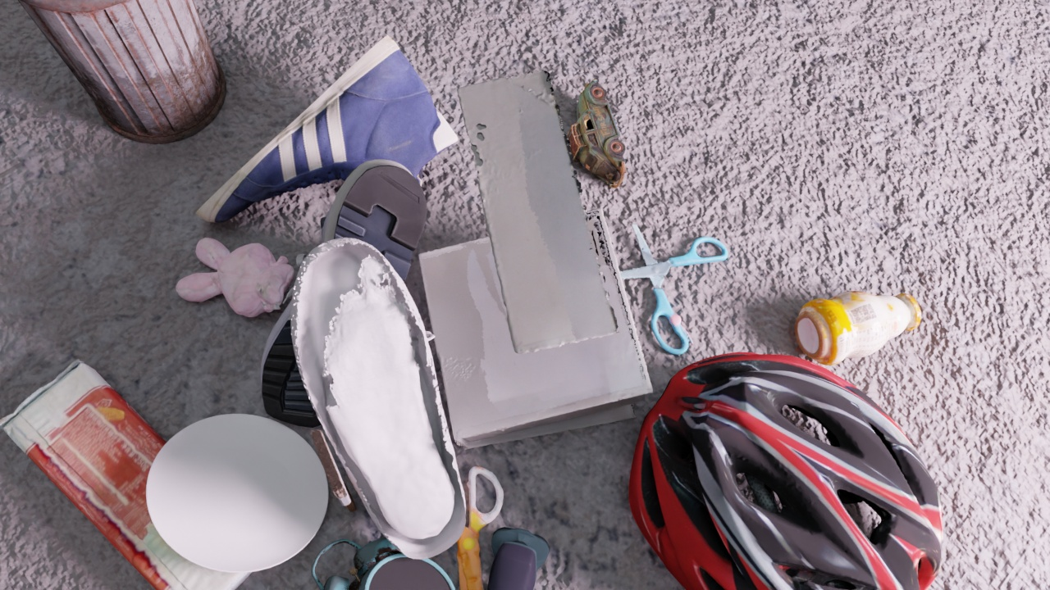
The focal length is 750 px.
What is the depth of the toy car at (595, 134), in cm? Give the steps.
Edges: (584, 87), (618, 186)
Real span across the line of sight ≈ 10.4 cm
Span in pixels = sqrt((618 - 584)^2 + (186 - 87)^2) = 105 px
Depth = focal length * real span / span in pixels = 750 * 10.4 / 105 = 74.3 cm
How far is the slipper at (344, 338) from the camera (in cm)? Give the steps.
Edges: (326, 242), (431, 558)
Real span across the line of sight ≈ 25.0 cm
Span in pixels = sqrt((431 - 326)^2 + (558 - 242)^2) = 333 px
Depth = focal length * real span / span in pixels = 750 * 25.0 / 333 = 56.3 cm
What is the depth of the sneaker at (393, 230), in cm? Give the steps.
Edges: (405, 167), (283, 422)
Real span across the line of sight ≈ 23.8 cm
Span in pixels = sqrt((405 - 283)^2 + (422 - 167)^2) = 283 px
Depth = focal length * real span / span in pixels = 750 * 23.8 / 283 = 63.1 cm
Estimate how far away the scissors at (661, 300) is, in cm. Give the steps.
Edges: (702, 236), (674, 355)
Real span across the line of sight ≈ 11.7 cm
Span in pixels = sqrt((702 - 674)^2 + (355 - 236)^2) = 122 px
Depth = focal length * real span / span in pixels = 750 * 11.7 / 122 = 71.9 cm
